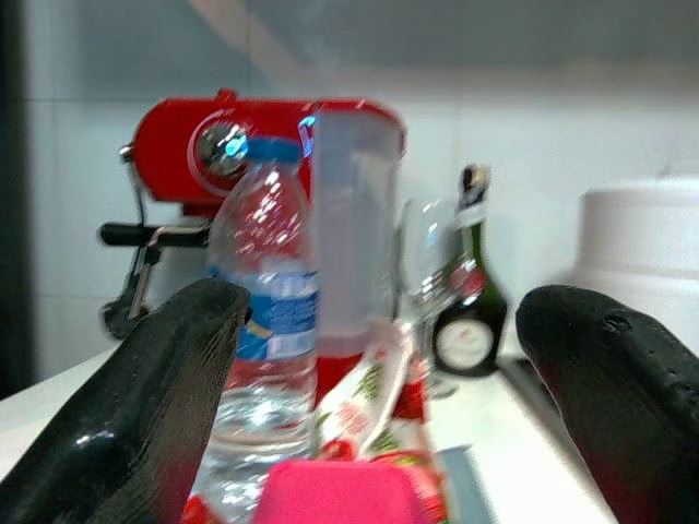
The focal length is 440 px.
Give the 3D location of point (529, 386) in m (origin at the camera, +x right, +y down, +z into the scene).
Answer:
(0.183, 0.134, 0.450)

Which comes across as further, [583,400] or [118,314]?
[118,314]

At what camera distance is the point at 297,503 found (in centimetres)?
16.4

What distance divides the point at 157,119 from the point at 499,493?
0.41 m

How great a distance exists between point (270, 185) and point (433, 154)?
0.41 m

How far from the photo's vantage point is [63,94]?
638 mm

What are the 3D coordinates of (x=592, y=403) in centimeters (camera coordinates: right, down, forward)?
(4.2, 2.6, 7.6)

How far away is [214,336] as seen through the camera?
81 millimetres

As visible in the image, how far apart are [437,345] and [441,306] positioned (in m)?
0.05

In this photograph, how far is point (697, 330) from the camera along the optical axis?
0.35m

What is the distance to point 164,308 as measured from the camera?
0.254 ft

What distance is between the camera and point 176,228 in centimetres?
44.2

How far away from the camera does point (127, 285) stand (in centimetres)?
47.2

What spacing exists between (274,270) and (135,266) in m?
0.32

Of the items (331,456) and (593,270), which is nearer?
(331,456)

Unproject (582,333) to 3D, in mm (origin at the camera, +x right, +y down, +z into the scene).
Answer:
(41, 14, 77)

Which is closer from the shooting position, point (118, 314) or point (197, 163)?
point (197, 163)

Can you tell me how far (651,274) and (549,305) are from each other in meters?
0.36

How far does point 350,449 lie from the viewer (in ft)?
0.76

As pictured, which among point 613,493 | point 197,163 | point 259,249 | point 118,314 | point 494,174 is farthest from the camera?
point 494,174

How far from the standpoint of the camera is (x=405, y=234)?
19.96 inches

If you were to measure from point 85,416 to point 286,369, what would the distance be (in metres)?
0.18

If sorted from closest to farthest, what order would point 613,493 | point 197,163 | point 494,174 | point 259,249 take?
point 613,493, point 259,249, point 197,163, point 494,174
